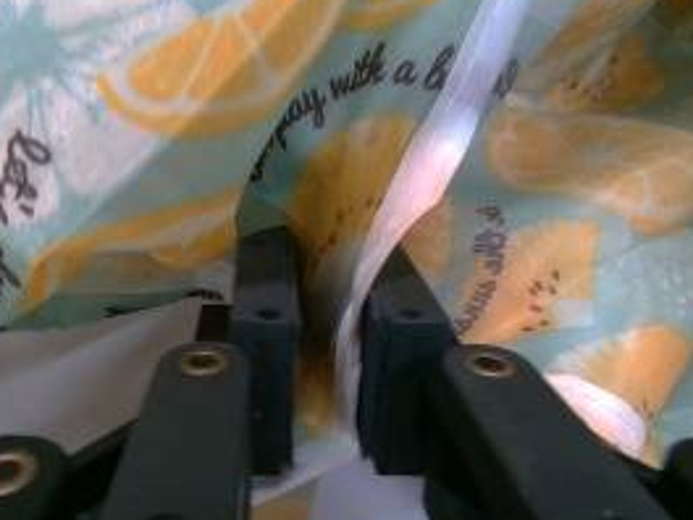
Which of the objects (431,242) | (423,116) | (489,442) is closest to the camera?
(489,442)

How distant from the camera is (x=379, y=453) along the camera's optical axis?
86mm

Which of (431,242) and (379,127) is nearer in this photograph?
(379,127)

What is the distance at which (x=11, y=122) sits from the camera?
65 mm

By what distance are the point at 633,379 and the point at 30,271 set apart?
0.380ft

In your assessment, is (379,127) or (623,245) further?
(623,245)

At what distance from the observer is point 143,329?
12.2 cm

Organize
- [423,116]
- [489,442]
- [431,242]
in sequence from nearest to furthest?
[489,442], [423,116], [431,242]

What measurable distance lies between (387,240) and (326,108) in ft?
0.07

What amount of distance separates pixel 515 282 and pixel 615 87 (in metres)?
0.05

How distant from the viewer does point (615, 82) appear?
0.461 feet

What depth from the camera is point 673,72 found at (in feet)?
0.46

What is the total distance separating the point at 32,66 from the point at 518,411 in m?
0.07

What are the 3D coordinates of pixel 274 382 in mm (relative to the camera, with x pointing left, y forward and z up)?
(10, 80, -17)

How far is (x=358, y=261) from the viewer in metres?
0.09

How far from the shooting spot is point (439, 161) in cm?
8.8

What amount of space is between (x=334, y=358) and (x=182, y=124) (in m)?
0.04

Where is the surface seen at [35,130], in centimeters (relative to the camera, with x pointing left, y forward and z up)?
(3.8, 6.5, 1.6)

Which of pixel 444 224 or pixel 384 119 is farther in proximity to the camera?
pixel 444 224

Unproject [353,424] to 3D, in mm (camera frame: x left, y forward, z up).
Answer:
(-1, 94, -27)

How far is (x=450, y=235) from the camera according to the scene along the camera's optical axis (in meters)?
0.13

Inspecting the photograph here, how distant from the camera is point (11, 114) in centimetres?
6.5
